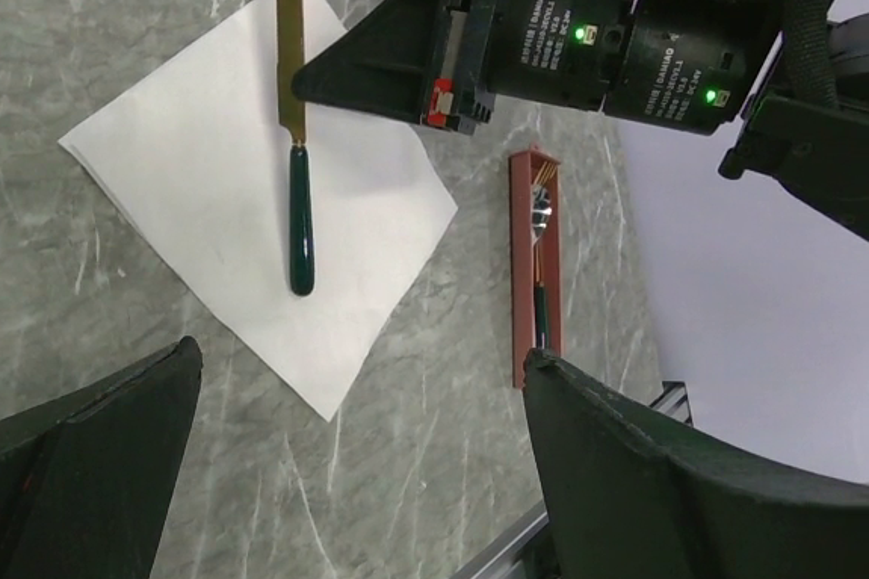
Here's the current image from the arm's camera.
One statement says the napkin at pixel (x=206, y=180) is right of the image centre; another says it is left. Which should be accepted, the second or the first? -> the second
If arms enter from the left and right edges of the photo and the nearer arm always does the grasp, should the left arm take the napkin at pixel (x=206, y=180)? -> yes
